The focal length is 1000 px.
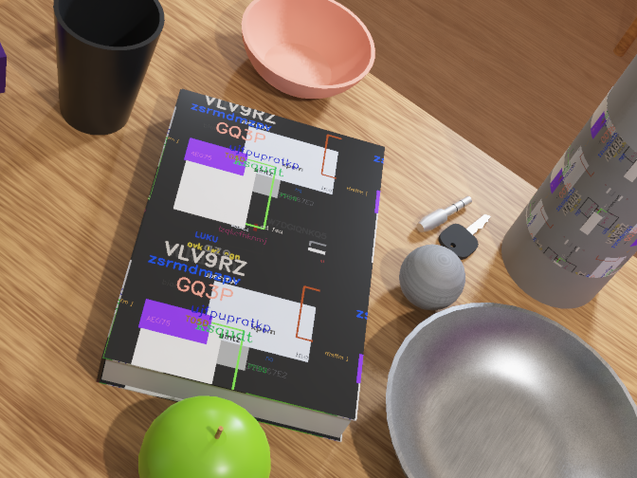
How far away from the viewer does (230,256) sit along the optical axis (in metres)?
0.61

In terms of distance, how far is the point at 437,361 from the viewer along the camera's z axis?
24.55 inches

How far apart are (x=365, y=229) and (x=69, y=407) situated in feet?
0.71

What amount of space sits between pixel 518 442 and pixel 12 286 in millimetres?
320

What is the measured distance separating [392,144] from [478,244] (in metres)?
0.10

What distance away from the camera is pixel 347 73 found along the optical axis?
755 millimetres

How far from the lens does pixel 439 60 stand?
2253 millimetres

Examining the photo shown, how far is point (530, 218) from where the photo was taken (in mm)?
673

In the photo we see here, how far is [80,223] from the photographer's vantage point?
626 mm

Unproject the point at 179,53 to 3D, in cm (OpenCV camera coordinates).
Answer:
(-10.2, -13.7, 73.6)

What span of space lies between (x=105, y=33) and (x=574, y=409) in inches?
15.35

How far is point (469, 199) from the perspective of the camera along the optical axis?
720 millimetres

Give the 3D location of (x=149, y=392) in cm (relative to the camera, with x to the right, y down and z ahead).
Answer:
(-9.7, 8.8, 57.1)

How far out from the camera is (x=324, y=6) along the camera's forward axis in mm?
765

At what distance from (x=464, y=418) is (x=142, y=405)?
196 millimetres

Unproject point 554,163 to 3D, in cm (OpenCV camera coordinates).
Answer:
(50.6, -16.2, 215.9)

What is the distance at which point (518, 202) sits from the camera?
74.4 cm
